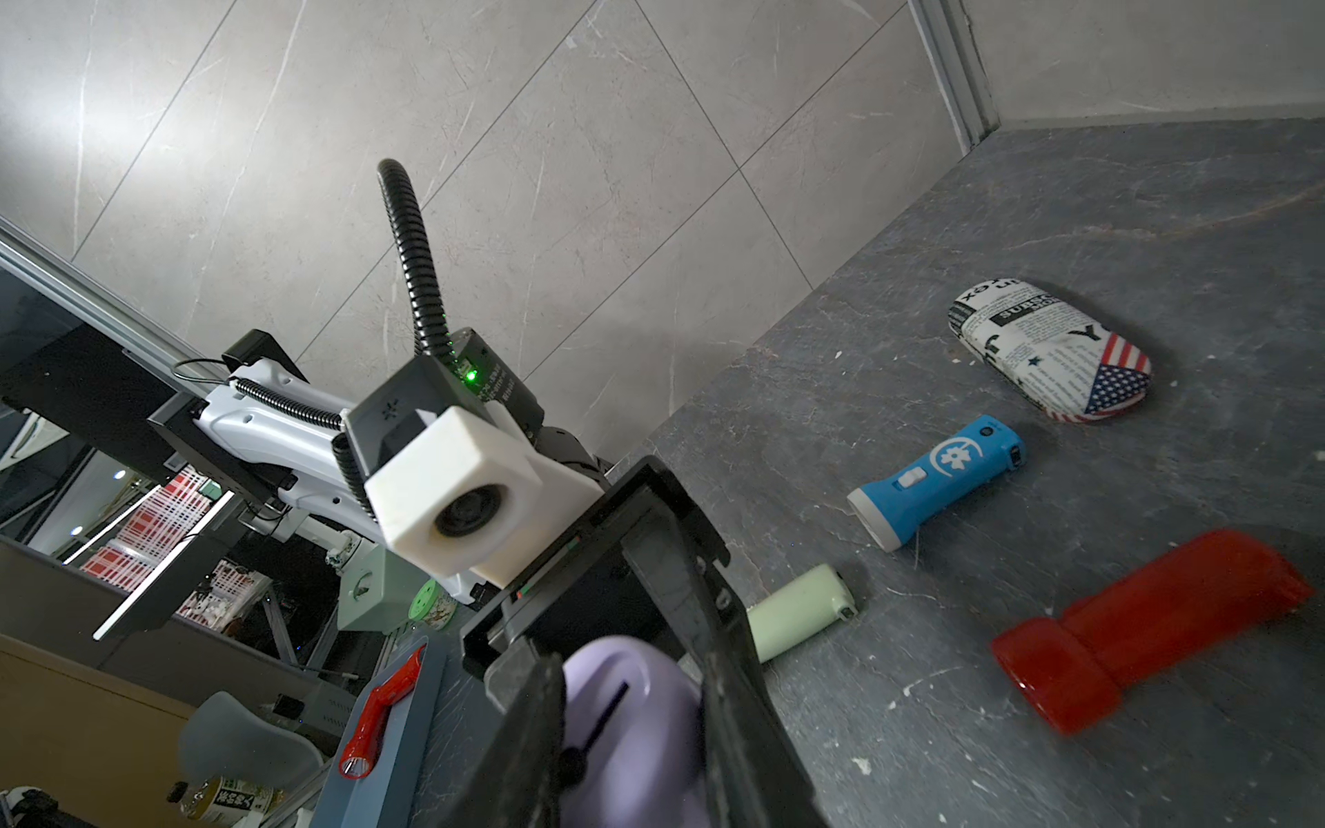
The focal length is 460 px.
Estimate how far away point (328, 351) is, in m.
0.67
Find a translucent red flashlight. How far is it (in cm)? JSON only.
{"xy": [1147, 622], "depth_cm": 22.0}
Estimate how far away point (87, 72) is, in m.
0.50
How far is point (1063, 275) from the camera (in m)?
0.40
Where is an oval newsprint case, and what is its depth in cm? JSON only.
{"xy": [1051, 350], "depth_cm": 32.5}
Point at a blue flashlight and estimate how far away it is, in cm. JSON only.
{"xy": [940, 479], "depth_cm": 33.1}
